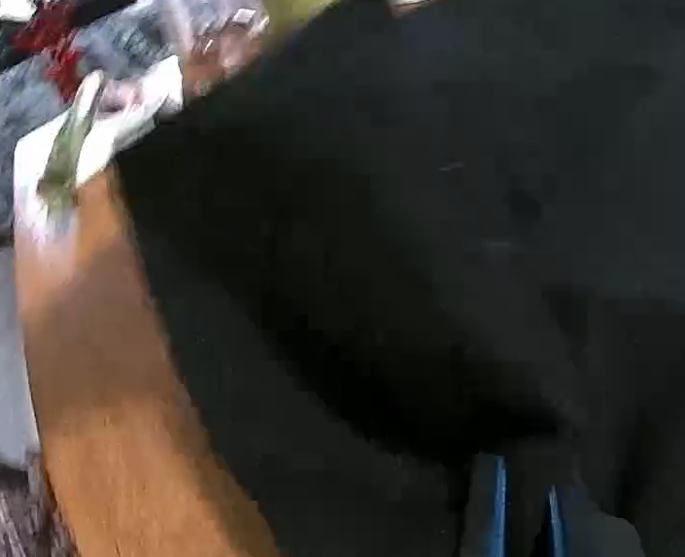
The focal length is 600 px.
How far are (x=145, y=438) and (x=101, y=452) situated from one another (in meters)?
0.024

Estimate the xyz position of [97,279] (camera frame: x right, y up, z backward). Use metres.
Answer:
(-0.157, 0.001, -0.360)

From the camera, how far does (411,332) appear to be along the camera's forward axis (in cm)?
17.4

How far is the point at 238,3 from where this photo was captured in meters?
0.656

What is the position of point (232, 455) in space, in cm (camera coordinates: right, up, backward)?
(-3.7, -5.5, -18.6)

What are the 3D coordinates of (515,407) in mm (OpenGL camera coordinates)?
(48, -37, -164)

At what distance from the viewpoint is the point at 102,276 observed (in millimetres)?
361

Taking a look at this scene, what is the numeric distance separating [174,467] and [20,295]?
0.736 ft

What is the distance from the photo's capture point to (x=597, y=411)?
0.174 m

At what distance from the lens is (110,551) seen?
210mm

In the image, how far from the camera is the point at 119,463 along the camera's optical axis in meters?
0.243

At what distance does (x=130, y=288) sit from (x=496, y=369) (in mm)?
247

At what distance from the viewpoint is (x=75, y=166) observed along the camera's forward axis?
1.690 ft

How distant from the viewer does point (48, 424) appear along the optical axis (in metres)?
0.275

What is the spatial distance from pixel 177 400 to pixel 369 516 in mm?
126

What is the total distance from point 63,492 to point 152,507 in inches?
2.08

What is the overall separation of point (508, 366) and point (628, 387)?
47 mm

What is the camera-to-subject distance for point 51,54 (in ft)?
2.348
